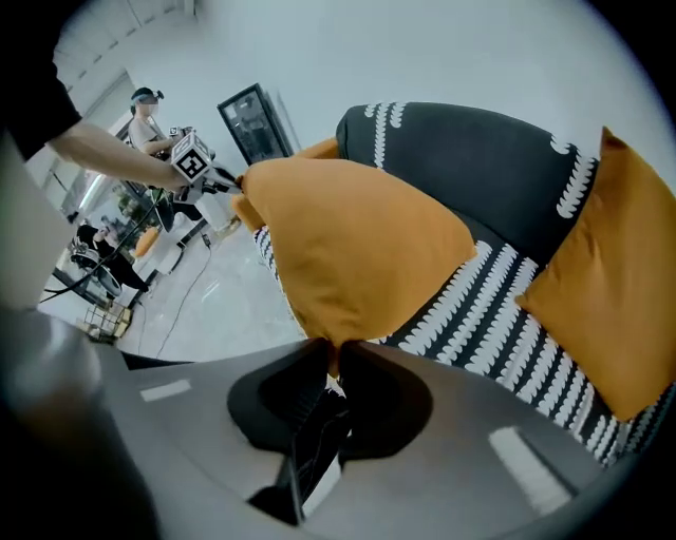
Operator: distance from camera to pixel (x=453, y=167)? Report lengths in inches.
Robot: 14.1 inches.
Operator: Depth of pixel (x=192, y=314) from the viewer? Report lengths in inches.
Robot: 44.4 inches.
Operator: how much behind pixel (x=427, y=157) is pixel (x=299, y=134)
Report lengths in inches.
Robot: 26.0 inches.
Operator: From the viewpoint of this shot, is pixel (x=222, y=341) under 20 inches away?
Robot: No.
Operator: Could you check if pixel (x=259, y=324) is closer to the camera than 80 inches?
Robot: Yes.
